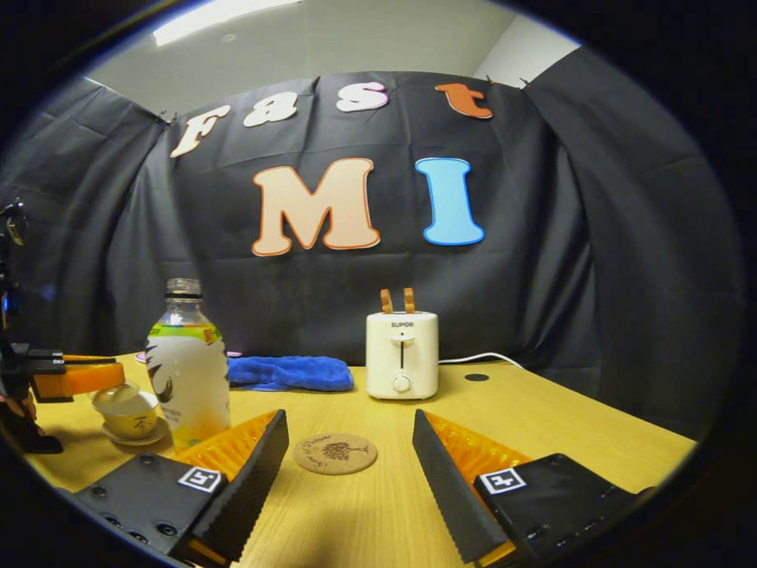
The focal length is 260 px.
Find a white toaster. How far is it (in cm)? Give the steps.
Position in the image: (401, 332)
Edges: (366, 355), (438, 355)
Size in the image = 438 - 366 = 72 px
True size: about 13.5 cm
Depth = focal length * true size / size in the image = 260 * 13.5 / 72 = 48.8 cm
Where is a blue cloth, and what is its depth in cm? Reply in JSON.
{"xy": [317, 373], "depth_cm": 55.5}
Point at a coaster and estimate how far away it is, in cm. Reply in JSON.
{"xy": [332, 453], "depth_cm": 26.5}
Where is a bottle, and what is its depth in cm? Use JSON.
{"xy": [186, 358], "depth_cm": 15.0}
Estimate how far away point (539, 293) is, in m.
0.740
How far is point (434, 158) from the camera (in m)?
0.777
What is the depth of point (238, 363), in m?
0.538
